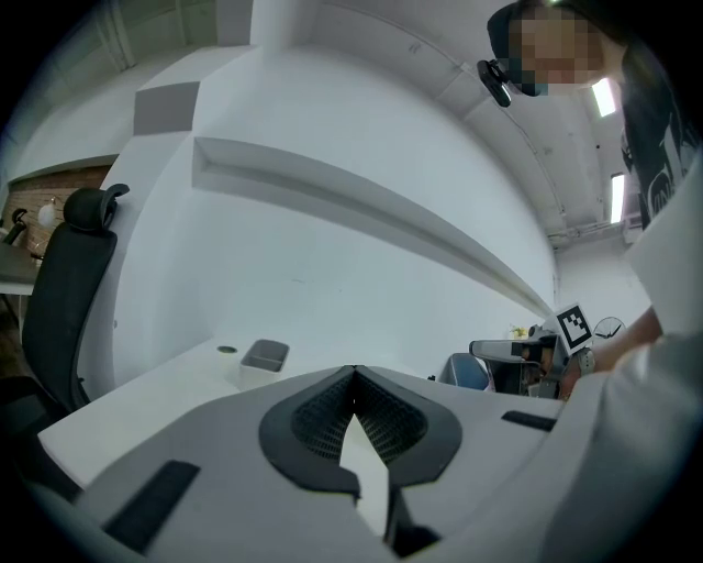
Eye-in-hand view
- farther one between the point at [292, 188] and the point at [458, 308]: The point at [458, 308]
- depth separation the point at [204, 263] to the point at [374, 197]: 7 in
- the point at [348, 127] distance to camera: 24 in
- line length the point at [348, 127] to the point at [403, 197]: 17 in
- the point at [403, 197] vs the point at [495, 351] depth delta: 18 in
- the point at [204, 263] ↔ the point at [458, 308] distance: 52 in
